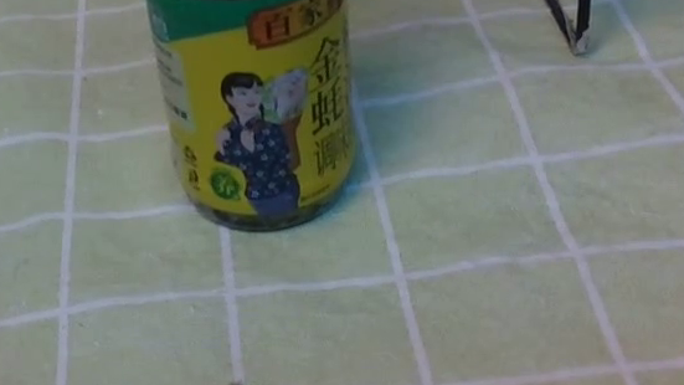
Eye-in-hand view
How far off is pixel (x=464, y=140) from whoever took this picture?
It's 37.2 cm away.

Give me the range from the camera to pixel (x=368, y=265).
Roughly 33.2 cm.

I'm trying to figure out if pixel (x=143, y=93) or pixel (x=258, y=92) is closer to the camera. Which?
Pixel (x=258, y=92) is nearer the lens.

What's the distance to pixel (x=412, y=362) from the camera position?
Roughly 30.6 cm.

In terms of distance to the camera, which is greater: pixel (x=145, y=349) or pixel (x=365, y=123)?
Looks like pixel (x=365, y=123).

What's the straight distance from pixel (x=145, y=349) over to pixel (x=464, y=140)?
Straight line: 12.7 cm.

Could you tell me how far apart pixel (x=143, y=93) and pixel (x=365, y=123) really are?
8.1 cm or so.

